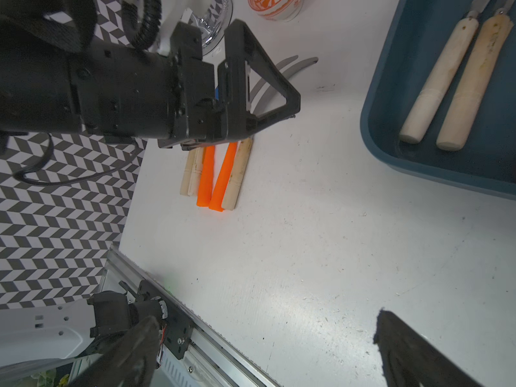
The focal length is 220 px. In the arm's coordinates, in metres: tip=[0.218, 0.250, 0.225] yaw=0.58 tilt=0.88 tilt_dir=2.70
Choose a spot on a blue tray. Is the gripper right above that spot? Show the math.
Blue tray: pixel (488, 168)
Spot straight below the gripper: (344, 281)
Offset right in the image ≈ 0.148 m
Offset up in the image ≈ 0.110 m
Image right, in the arm's axes = (cos(yaw), sin(yaw)) = (cos(0.58), sin(0.58)) = (0.836, 0.548)
Image up, in the arm's axes = (-sin(yaw), cos(yaw)) = (-0.548, 0.836)
Move = offset right × image right + offset up × image up = 0.148 × (0.836, 0.548) + 0.110 × (-0.548, 0.836) = (0.063, 0.173) m
Goal = tip + move = (0.218, 0.250) + (0.063, 0.173) = (0.281, 0.423) m
Distance to move = √(0.063² + 0.173²) = 0.184 m
Lined up (within 0.02 m)? 0.184 ≥ 0.02, so no
